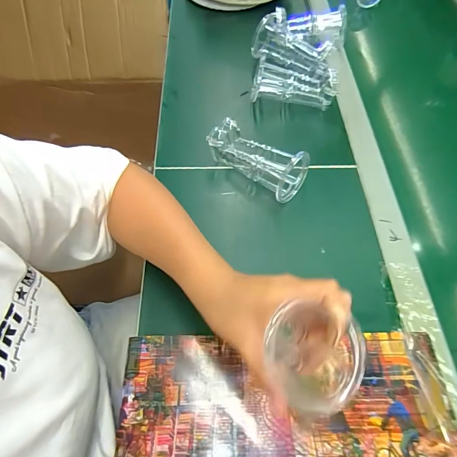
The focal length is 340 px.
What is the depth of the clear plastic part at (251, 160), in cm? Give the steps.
Opposite edges: (207, 135), (303, 183)
Physical size ≈ 15.0 cm
Apparent size = sqrt((303 - 207)^2 + (183 - 135)^2) = 107 px
Depth = focal length * physical size / apparent size = 340 * 15.0 / 107 = 47.7 cm
